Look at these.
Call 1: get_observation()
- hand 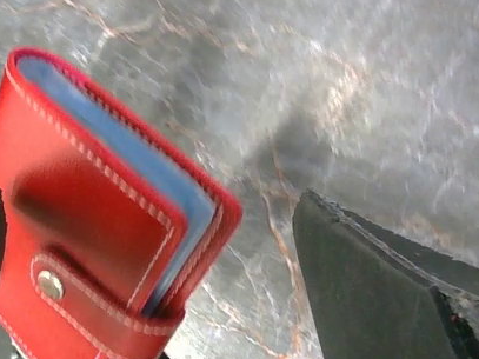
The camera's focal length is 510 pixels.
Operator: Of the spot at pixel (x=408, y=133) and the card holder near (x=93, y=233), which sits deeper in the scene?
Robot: the spot at pixel (x=408, y=133)
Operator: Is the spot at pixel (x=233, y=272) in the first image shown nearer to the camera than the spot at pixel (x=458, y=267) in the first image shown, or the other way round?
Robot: the spot at pixel (x=458, y=267) in the first image shown
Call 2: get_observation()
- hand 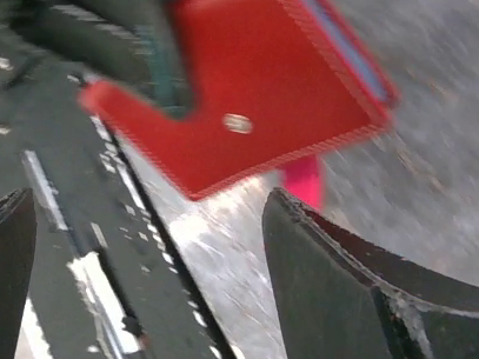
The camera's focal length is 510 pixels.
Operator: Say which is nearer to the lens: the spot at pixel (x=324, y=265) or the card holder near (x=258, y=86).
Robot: the spot at pixel (x=324, y=265)
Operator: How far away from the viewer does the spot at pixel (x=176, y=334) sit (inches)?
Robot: around 12.4 inches
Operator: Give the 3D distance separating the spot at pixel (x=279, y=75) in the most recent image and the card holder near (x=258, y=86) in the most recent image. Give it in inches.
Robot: around 0.4 inches
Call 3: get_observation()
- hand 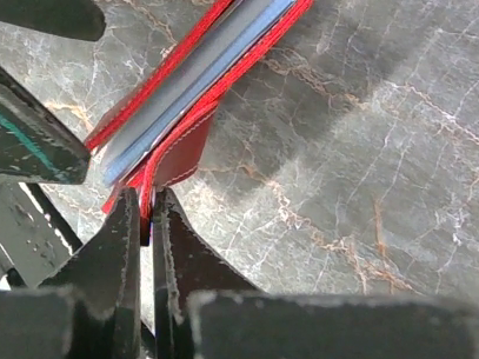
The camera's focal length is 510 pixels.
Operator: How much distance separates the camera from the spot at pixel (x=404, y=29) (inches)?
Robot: around 7.9 inches
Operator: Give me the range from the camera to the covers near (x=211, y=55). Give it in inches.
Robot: around 6.5 inches
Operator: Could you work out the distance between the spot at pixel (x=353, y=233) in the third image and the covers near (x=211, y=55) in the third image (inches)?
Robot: around 3.7 inches
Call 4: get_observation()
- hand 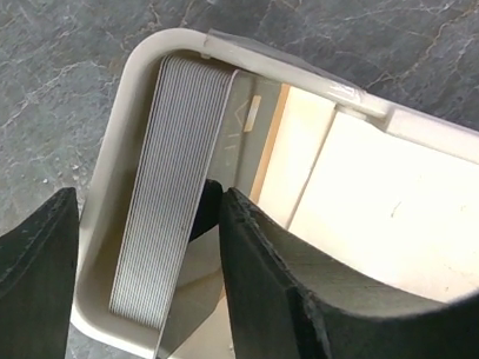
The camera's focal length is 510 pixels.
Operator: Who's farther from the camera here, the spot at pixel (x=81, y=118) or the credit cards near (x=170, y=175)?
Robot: the spot at pixel (x=81, y=118)
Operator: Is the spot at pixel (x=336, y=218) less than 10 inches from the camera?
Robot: yes
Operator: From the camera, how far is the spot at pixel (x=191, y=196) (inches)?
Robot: around 5.6 inches
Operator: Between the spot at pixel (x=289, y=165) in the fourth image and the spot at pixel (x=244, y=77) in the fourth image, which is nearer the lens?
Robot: the spot at pixel (x=244, y=77) in the fourth image
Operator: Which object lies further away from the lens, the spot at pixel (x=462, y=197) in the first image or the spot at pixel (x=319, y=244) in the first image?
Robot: the spot at pixel (x=462, y=197) in the first image
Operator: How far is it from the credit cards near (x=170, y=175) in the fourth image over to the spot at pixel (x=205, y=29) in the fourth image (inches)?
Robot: around 3.0 inches
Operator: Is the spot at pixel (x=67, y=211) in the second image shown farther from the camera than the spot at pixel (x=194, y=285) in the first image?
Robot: yes
